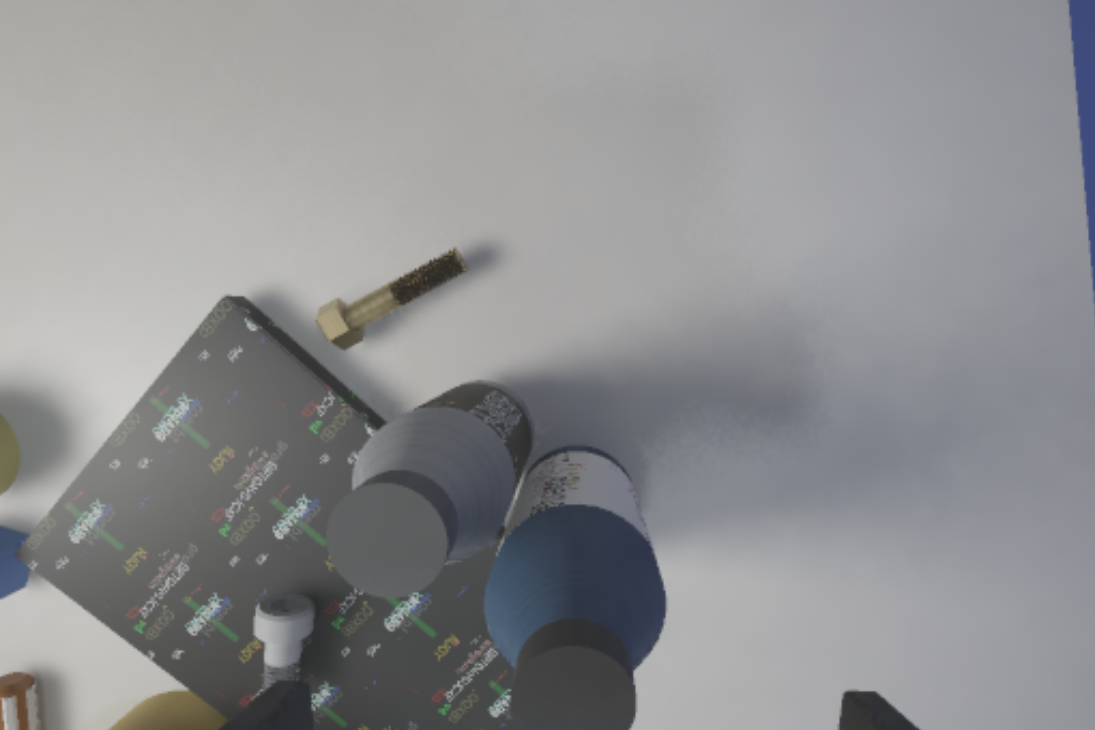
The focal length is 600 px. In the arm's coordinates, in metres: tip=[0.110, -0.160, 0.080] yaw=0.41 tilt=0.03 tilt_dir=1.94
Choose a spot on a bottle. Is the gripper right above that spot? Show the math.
Bottle: pixel (574, 595)
Spot straight below the gripper: (578, 525)
Error right in the picture ≈ -0.001 m
Error up in the picture ≈ -0.012 m
Picture right, in the arm's axes = (cos(yaw), sin(yaw)) = (cos(0.41), sin(0.41)) = (0.917, 0.399)
Picture up, in the arm's axes = (-sin(yaw), cos(yaw)) = (-0.399, 0.917)
Move = error right × picture right + error up × picture up = -0.001 × (0.917, 0.399) + (-0.012) × (-0.399, 0.917) = (0.004, -0.011) m
New position = tip + move = (0.110, -0.160) + (0.004, -0.011) = (0.114, -0.171) m
Distance to move = √(0.004² + (-0.011)²) = 0.012 m
Lined up (within 0.02 m)? 0.012 < 0.02, so yes
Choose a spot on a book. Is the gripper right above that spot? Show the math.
Book: pixel (252, 531)
Spot straight below the gripper: (578, 525)
Error right in the picture ≈ -0.154 m
Error up in the picture ≈ -0.040 m
Picture right, in the arm's axes = (cos(yaw), sin(yaw)) = (cos(0.41), sin(0.41)) = (0.917, 0.399)
Picture up, in the arm's axes = (-sin(yaw), cos(yaw)) = (-0.399, 0.917)
Move = error right × picture right + error up × picture up = -0.154 × (0.917, 0.399) + (-0.040) × (-0.399, 0.917) = (-0.125, -0.098) m
New position = tip + move = (0.110, -0.160) + (-0.125, -0.098) = (-0.015, -0.258) m
Distance to move = √((-0.125)² + (-0.098)²) = 0.159 m
Lined up (within 0.02 m)? 0.159 ≥ 0.02, so no
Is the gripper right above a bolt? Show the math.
Bolt: pixel (385, 301)
Spot straight below the gripper: (578, 525)
Error right in the picture ≈ -0.086 m
Error up in the picture ≈ 0.067 m
Picture right, in the arm's axes = (cos(yaw), sin(yaw)) = (cos(0.41), sin(0.41)) = (0.917, 0.399)
Picture up, in the arm's axes = (-sin(yaw), cos(yaw)) = (-0.399, 0.917)
Move = error right × picture right + error up × picture up = -0.086 × (0.917, 0.399) + 0.067 × (-0.399, 0.917) = (-0.106, 0.027) m
New position = tip + move = (0.110, -0.160) + (-0.106, 0.027) = (0.004, -0.133) m
Distance to move = √((-0.106)² + 0.027²) = 0.109 m
Lined up (within 0.02 m)? 0.109 ≥ 0.02, so no
